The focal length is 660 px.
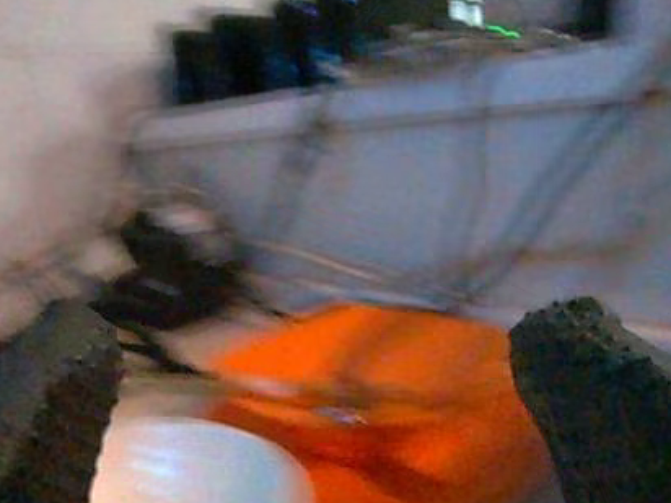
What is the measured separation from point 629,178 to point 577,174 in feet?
0.11

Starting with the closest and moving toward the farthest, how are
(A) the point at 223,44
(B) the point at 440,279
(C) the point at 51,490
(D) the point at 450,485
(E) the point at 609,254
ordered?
(C) the point at 51,490 → (D) the point at 450,485 → (E) the point at 609,254 → (B) the point at 440,279 → (A) the point at 223,44

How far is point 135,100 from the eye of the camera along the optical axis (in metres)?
0.87

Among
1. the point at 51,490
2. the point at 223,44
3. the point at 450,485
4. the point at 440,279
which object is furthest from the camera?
the point at 223,44

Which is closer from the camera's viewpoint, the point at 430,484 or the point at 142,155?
the point at 430,484

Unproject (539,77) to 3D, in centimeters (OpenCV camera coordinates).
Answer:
(14.3, -12.3, 47.8)

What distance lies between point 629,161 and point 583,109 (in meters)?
0.05

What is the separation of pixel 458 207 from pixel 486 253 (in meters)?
0.04

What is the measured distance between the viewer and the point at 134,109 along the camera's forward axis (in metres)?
0.87

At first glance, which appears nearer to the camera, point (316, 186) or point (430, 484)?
point (430, 484)

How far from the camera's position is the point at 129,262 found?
2.317 feet

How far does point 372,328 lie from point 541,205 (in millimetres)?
155

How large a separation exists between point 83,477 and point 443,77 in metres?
0.49

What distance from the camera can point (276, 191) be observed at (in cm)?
70.8

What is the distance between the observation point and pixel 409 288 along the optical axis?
0.59m

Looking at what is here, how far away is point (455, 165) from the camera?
21.23 inches

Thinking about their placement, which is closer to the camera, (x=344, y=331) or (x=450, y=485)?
(x=450, y=485)

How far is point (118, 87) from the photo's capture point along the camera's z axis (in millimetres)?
854

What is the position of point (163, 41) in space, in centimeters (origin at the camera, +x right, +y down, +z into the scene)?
(-24.2, -29.4, 89.9)

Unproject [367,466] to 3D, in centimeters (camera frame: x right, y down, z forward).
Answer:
(1.9, 13.4, 39.9)

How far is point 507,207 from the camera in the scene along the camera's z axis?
0.51 m

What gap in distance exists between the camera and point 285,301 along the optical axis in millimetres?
697

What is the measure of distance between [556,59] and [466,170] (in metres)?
0.10
